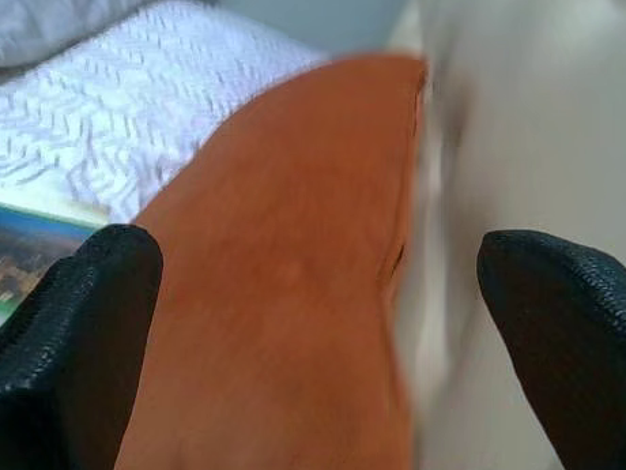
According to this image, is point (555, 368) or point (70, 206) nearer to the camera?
point (555, 368)

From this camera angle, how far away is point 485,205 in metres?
0.28

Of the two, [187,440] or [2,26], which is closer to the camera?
[187,440]

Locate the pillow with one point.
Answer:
(289, 337)

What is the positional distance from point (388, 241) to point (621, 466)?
0.21 meters

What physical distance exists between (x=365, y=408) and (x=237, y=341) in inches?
2.13

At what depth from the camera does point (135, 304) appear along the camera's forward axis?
8.8 centimetres

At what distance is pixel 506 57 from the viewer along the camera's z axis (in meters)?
0.35

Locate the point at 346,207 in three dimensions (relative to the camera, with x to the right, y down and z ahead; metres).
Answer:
(0.017, -0.014, 0.290)

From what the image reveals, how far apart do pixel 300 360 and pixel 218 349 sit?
0.107 feet

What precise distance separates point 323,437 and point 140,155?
440 mm

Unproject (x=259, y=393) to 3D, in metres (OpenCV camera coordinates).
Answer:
(-0.019, 0.056, 0.195)

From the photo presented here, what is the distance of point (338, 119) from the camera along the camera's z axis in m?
0.37

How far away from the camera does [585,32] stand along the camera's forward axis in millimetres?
264

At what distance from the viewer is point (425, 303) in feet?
0.97

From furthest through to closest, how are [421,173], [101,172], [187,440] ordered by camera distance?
[101,172] → [421,173] → [187,440]

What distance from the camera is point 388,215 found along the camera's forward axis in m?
0.30

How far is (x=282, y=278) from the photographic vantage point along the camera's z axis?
24.0cm
